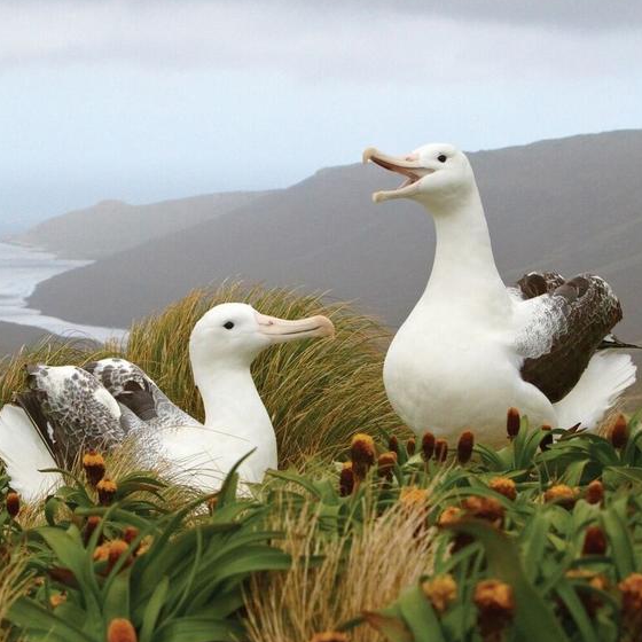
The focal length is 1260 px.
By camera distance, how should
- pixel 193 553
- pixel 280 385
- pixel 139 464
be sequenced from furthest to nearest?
pixel 280 385 → pixel 139 464 → pixel 193 553

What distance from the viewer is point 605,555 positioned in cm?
326

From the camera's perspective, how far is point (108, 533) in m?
4.16

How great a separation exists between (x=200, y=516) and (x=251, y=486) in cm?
38

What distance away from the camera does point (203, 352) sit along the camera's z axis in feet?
21.8

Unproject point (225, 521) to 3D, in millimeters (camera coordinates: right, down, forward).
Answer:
(-276, 577, 3619)

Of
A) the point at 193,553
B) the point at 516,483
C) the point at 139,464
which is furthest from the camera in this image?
the point at 139,464

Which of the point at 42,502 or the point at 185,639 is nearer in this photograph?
the point at 185,639

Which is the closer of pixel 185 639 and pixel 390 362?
pixel 185 639

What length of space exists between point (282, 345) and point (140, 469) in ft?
9.41

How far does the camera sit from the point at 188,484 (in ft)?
19.9

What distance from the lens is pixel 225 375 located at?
21.9 ft

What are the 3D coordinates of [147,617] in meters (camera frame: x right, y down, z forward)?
(-0.46, 0.79, 3.33)

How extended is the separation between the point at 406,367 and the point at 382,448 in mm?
1206

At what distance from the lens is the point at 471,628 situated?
296cm

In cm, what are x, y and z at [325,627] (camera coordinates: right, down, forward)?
(1, 81, 330)

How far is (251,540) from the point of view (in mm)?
3420

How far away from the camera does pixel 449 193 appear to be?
6556 mm

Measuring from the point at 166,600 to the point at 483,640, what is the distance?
0.98 m

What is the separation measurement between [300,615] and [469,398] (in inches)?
124

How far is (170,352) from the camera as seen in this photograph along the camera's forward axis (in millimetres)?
8739

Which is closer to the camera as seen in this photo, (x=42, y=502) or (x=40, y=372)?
(x=42, y=502)

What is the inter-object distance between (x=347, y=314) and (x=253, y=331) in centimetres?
286
